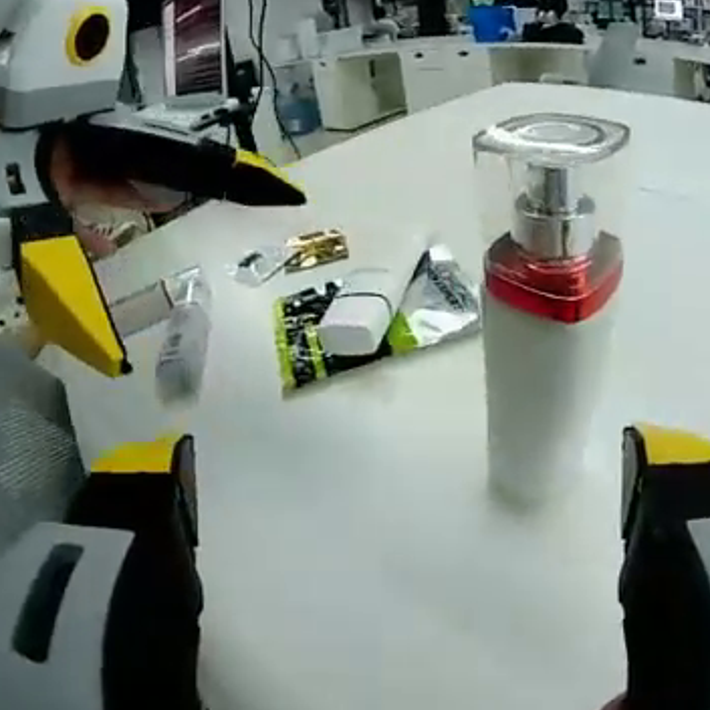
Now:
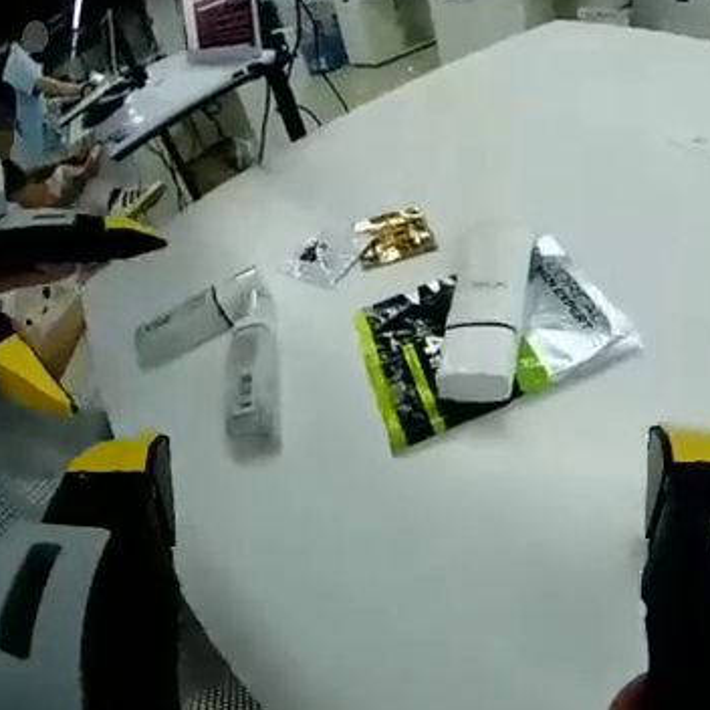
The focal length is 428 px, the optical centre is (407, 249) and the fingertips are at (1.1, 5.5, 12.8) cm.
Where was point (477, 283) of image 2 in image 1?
[366, 269]
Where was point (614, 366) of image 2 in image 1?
[475, 337]
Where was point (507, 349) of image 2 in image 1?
[378, 313]
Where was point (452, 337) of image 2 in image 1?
[335, 303]
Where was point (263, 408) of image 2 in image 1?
[187, 363]
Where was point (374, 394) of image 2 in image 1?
[277, 357]
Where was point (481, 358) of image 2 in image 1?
[352, 315]
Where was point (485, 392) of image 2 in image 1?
[355, 345]
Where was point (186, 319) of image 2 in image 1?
[139, 300]
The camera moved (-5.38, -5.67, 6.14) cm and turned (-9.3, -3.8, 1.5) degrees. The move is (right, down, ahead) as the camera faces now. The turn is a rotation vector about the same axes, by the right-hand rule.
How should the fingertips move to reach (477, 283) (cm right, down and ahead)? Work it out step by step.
Match in image 1: (366, 269)
Lens distortion: small
With the camera's turn undone = (366, 269) rotated by (9.3, 3.8, -1.5) degrees = (394, 200)
Disparity in x = 394 − 477 = -83 px
Pixels from centre = 394 − 407 = -13 px
Depth = (focal length × move right − pixels from centre × move ahead) ÷ disparity = (428 × (-5.38) − (-13) × 6.14) ÷ (-83) = (-2302.64 − (-79.82)) ÷ (-83) = -2222.82 ÷ (-83) = 26.8 cm
Right of the camera = (x − centre x) × depth ÷ focal length = (477 − 407) × 26.8 ÷ 428 = 4.4 cm
Down from the camera = (y − centre y) × depth ÷ focal length = (283 − 249) × 26.8 ÷ 428 = 2.1 cm
Offset = (right, down, depth) − fingertips = (4.4, 2.1, 26.8) − (1.1, 5.5, 12.8) = (3.3, -3.4, 14.0) cm
If I closed now, would that point be between the fingertips? no
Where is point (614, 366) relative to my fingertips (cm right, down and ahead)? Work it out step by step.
Match in image 1: (475, 337)
Lens distortion: too large to triangulate
Depth by eye ≈ 22.5 cm
Right of the camera ≈ 12.2 cm
Down from the camera ≈ 6.9 cm
Offset = (right, down, depth) − fingertips = (12.2, 6.9, 22.5) − (1.1, 5.5, 12.8) = (11.1, 1.4, 9.7) cm
If I closed now, would that point be between the fingertips? no
